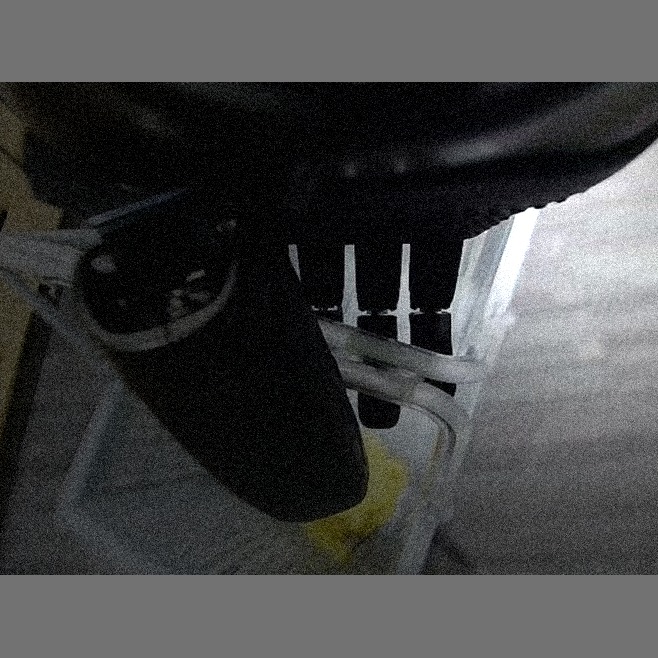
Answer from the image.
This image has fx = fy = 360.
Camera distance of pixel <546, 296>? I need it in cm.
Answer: 62.8
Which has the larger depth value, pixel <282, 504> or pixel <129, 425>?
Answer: pixel <129, 425>
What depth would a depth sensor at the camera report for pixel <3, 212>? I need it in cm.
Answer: 80.5
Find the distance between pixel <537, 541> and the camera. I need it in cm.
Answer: 47.8
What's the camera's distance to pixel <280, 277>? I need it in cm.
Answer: 6.2
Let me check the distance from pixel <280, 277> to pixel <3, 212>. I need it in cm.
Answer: 101.9
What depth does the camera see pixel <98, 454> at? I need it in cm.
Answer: 29.4
